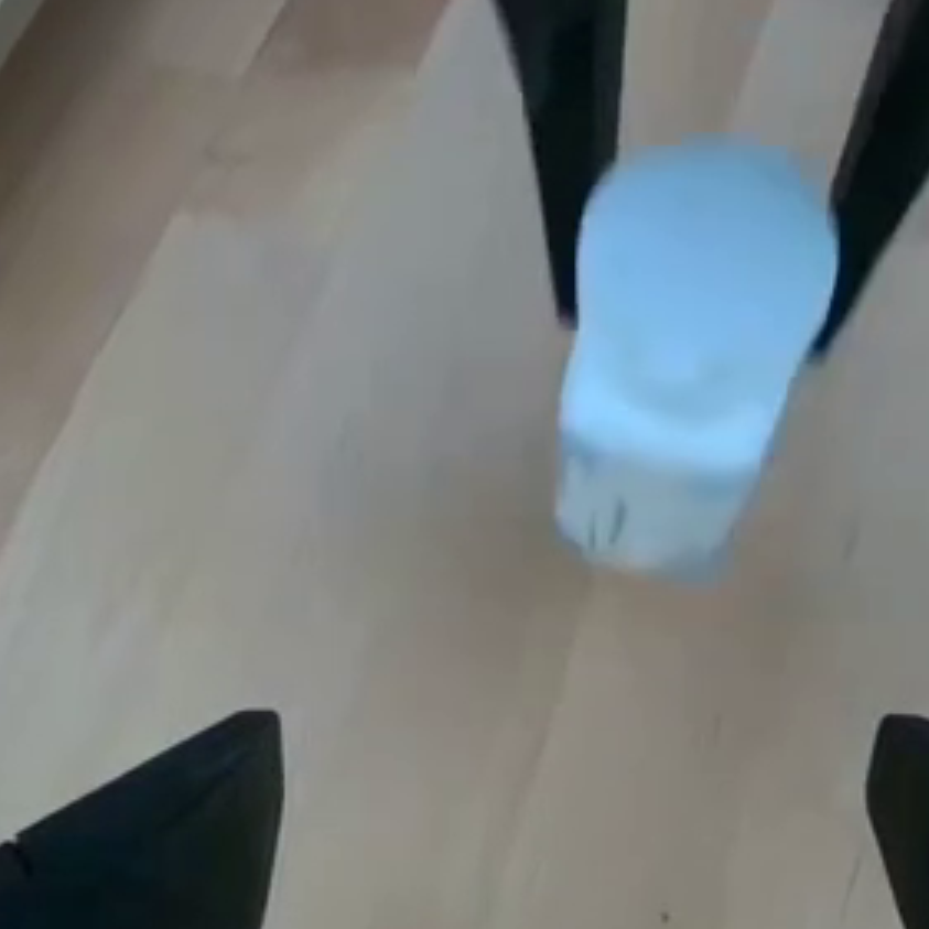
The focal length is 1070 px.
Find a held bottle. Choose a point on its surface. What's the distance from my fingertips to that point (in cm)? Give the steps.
Where the fingertips would meet: pixel (578, 778), depth ≈ 11.0 cm
Held bottle: pixel (689, 345), depth ≈ 15.8 cm
Forward = object depth - fingertip depth = 15.8 - 11.0 = 4.8 cm
Right of the fingertips ≈ 2.1 cm
Down from the fingertips ≈ -5.5 cm
Total distance = √(forward² + right² + down²) = √(4.8² + 2.1² + (-5.5)²) = 7.6 cm
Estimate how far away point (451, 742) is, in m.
0.25
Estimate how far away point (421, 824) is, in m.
0.24
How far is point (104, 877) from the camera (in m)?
0.07
